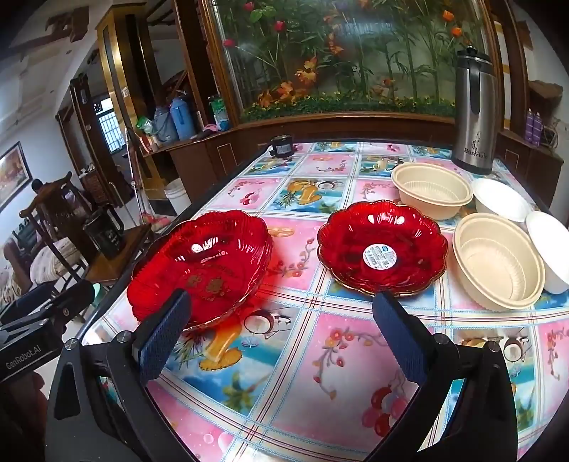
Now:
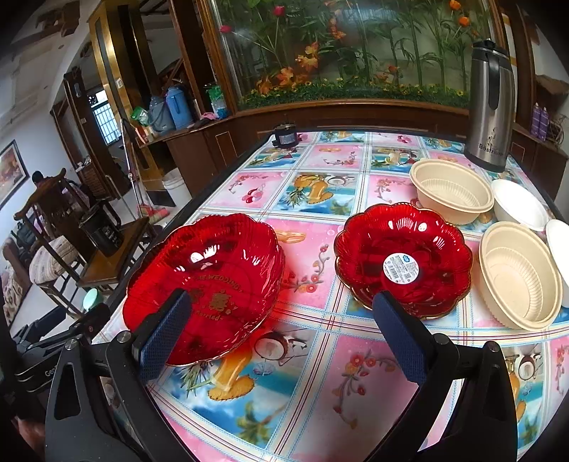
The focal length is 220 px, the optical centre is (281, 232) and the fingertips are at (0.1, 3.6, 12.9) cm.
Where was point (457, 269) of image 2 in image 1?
[432, 255]
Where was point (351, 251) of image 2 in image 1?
[334, 242]
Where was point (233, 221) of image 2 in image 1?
[231, 218]
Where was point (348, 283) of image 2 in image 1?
[330, 269]
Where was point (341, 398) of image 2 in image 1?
[321, 369]
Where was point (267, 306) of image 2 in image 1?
[256, 288]
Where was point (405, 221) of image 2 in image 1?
[385, 216]
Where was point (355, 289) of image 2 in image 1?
[336, 274]
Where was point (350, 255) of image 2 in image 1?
[332, 245]
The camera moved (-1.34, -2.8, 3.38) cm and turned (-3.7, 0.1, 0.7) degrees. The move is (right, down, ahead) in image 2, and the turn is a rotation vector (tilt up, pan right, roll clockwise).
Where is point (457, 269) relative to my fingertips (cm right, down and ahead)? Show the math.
Match in image 1: (432, 255)
Lens distortion: too large to triangulate
Depth by eye ~ 18.1 cm
Right of the camera ~ 19.2 cm
Down from the camera ~ 4.0 cm
From the fingertips = (right, down, depth) - fingertips = (19.2, 4.0, 18.1) - (0.1, 3.6, 12.9) = (19.1, 0.4, 5.2) cm
Is that point where the fingertips would close? no
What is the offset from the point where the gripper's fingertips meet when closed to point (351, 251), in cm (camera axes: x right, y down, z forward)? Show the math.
Match in image 1: (334, 242)
Lens distortion: small
Corrected for the turn = (334, 242) rotated by (3.7, -0.1, -0.7) degrees = (334, 227)
Shift in y = 227 - 251 = -24 px
Pixels from centre = 227 - 232 = -5 px
Depth = (focal length * move down - pixels from centre * move ahead) / shift = (220 * (-2.8) - (-5) * 3.38) / (-24) = (-616 - (-16.9)) / (-24) = -599.1 / (-24) = 25.0 cm
Right of the camera ~ 8.3 cm
Down from the camera ~ 2.2 cm
From the fingertips = (right, down, depth) - fingertips = (8.3, 2.2, 25.0) - (0.1, 3.6, 12.9) = (8.2, -1.4, 12.1) cm
Is that point where the fingertips would close? no
